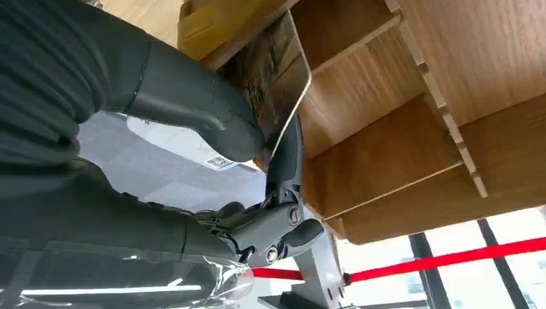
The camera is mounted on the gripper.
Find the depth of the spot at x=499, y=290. 2.607 m
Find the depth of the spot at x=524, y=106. 0.186 m
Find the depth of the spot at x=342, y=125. 0.214 m
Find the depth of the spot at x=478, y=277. 2.752 m
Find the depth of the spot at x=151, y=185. 2.250 m
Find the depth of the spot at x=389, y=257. 3.387 m
